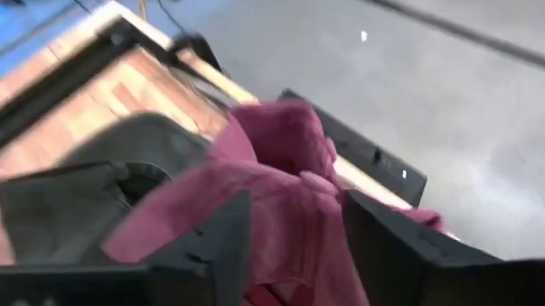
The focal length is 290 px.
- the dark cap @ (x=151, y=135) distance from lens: 34.2cm.
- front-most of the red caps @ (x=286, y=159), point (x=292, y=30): The red caps @ (x=286, y=159).
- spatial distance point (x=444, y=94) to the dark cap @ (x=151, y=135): 136.8cm.
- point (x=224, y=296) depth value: 6.8cm.
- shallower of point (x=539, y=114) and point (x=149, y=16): Point (x=539, y=114).
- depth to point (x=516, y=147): 114.9cm.
